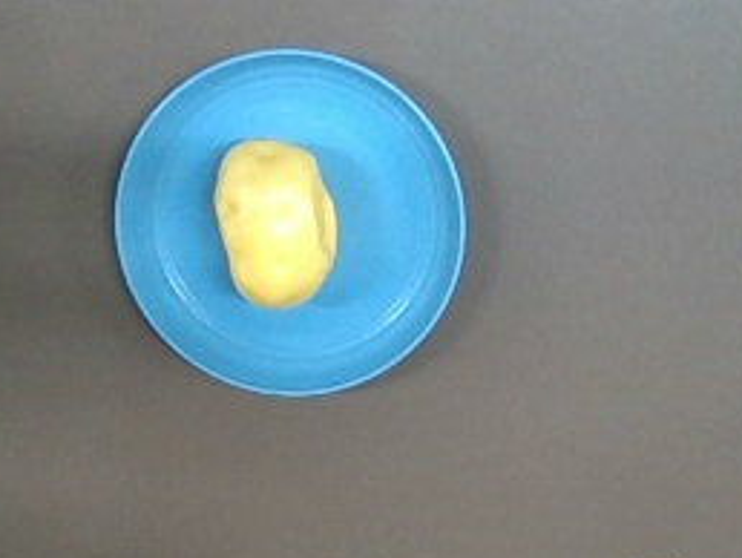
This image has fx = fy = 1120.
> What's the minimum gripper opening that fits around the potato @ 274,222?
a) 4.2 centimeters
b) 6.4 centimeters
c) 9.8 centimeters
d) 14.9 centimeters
b
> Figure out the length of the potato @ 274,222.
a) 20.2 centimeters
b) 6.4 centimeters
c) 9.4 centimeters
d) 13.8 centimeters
c
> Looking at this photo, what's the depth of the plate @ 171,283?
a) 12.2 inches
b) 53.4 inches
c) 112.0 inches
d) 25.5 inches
d
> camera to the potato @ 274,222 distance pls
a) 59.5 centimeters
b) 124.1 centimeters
a
